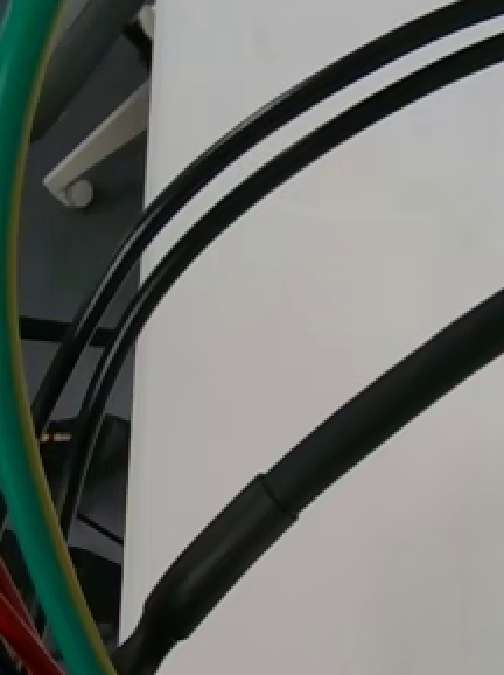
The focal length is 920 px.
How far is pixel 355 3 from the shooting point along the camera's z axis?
0.542 m

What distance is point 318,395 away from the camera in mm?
432

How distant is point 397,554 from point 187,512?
115 mm

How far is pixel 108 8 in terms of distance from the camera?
1212mm

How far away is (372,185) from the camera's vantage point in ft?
1.552

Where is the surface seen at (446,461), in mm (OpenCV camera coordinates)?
(82, 53, 382)

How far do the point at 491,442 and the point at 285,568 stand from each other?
0.343 ft

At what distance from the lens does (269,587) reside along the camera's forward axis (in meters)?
0.398

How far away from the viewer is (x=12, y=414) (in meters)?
0.085

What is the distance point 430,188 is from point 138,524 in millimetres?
217

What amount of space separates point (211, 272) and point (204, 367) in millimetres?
58

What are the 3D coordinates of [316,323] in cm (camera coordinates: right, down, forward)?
(3.1, -0.5, 45.3)

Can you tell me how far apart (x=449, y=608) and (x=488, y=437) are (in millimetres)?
73

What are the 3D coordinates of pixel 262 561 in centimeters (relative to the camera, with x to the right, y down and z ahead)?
(0.5, 10.2, 40.6)

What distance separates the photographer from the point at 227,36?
594mm

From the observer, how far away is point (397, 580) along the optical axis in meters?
0.368

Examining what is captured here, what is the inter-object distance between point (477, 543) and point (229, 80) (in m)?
0.333

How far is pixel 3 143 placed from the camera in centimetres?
7.6
